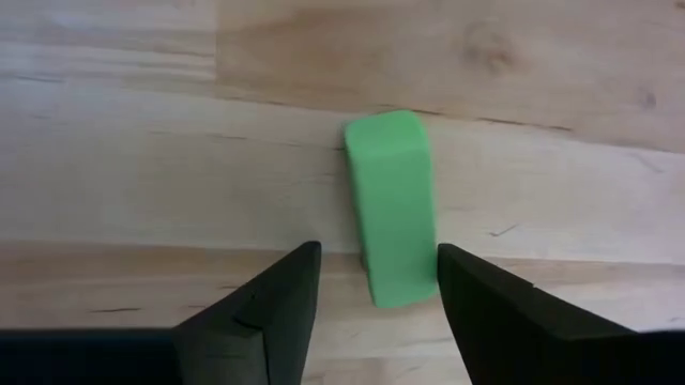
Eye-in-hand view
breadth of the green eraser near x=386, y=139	2.1 centimeters
